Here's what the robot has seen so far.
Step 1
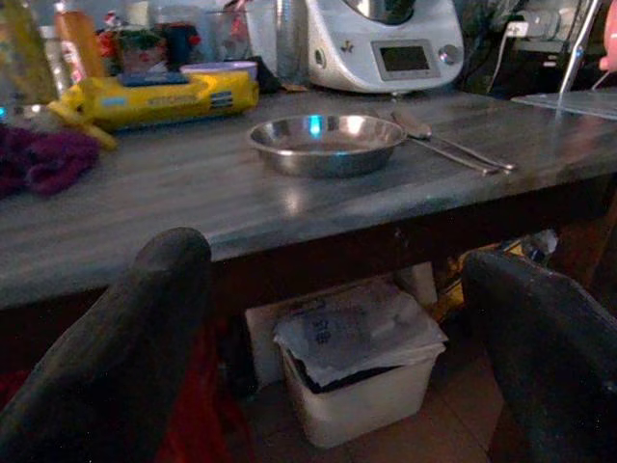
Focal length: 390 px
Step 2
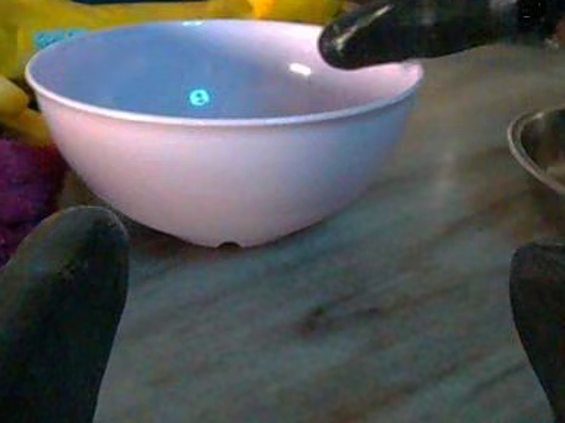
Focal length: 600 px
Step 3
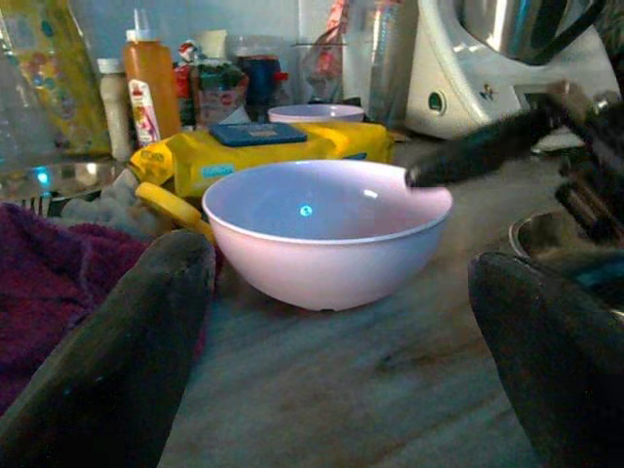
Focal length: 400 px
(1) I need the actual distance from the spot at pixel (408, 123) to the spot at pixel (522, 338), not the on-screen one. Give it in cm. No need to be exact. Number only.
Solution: 67
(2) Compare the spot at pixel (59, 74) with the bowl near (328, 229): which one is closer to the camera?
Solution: bowl near (328, 229)
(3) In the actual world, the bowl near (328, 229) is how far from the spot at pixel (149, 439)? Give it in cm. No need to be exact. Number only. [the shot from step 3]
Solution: 22
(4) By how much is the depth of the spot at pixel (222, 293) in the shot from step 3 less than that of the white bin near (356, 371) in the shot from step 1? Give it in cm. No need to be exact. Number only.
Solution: 51
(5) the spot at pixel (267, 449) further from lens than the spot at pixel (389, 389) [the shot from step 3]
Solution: No.
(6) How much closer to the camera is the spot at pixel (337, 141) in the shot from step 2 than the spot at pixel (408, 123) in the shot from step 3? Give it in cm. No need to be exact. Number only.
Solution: 53
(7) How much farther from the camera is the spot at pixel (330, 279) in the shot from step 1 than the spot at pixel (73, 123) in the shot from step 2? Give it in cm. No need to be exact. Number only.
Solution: 14
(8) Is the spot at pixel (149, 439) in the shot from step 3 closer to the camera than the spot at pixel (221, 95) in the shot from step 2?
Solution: Yes.
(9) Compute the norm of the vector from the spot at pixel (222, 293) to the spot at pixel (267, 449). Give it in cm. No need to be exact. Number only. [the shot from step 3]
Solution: 11
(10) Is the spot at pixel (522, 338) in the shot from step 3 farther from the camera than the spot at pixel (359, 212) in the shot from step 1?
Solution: No.
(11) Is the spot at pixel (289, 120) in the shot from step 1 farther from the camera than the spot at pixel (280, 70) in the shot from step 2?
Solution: Yes.
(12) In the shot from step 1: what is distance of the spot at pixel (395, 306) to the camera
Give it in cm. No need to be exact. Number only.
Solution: 88
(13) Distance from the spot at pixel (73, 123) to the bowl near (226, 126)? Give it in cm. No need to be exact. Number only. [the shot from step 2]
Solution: 5
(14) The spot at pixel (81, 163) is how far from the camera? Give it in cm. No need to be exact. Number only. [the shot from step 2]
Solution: 19
